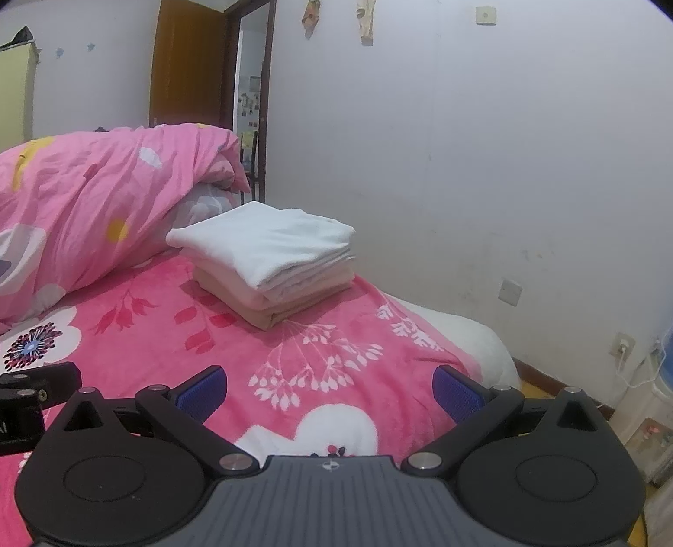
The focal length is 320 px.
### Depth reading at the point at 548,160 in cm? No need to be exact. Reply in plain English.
The z-distance from the camera to the point at 548,160 is 88cm.

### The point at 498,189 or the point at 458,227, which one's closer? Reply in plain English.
Between the point at 458,227 and the point at 498,189, the one that comes first in depth is the point at 498,189.

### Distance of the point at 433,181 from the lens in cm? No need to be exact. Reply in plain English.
The distance between the lens and the point at 433,181 is 125cm.

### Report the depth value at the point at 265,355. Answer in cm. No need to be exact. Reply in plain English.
Seen from the camera, the point at 265,355 lies at a depth of 44cm.

